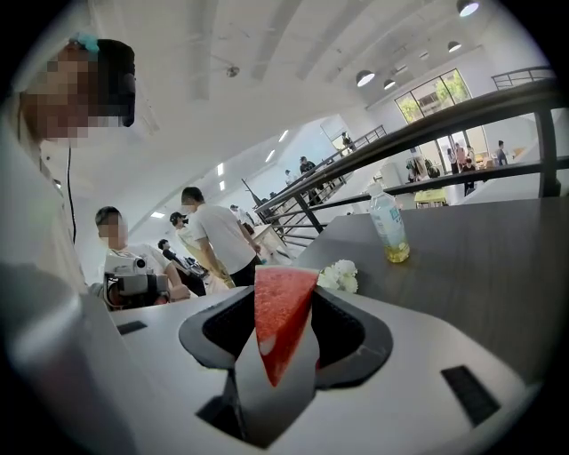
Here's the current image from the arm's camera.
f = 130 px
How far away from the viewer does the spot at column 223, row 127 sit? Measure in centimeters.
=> 218.5cm
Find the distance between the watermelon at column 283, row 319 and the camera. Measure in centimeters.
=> 7.6cm
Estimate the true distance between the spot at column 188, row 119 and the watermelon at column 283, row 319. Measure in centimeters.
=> 319.9cm
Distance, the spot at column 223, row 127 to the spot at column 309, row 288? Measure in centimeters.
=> 309.9cm
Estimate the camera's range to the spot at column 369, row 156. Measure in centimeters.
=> 46.6cm
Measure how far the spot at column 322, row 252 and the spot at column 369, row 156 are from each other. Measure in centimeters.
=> 44.7cm
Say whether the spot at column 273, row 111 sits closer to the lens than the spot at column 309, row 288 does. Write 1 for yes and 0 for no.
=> 0
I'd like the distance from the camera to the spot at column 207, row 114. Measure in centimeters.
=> 196.7cm
